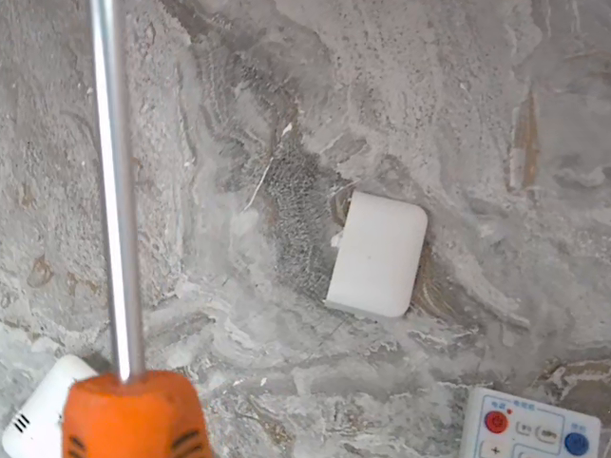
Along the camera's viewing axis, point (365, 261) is 0.309m out.
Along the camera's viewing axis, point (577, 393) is 0.304m out.
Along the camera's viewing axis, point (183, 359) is 0.298m out.
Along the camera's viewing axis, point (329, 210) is 0.330m out.
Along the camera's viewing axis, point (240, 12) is 0.370m out.
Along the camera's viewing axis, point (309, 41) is 0.365m out.
